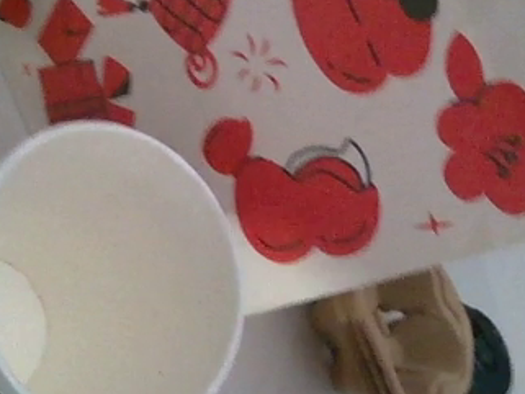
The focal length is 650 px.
**Question:** Relative to the paper cup, which way, left or right in the camera view, is the gripper's sideways misalignment? Format: JSON
**Answer:** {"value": "right"}

**Question:** Measuring the gap starting at the gripper and ending at the paper cup, which direction would the ruler point, from the camera's view, right or left? Format: JSON
**Answer:** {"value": "left"}

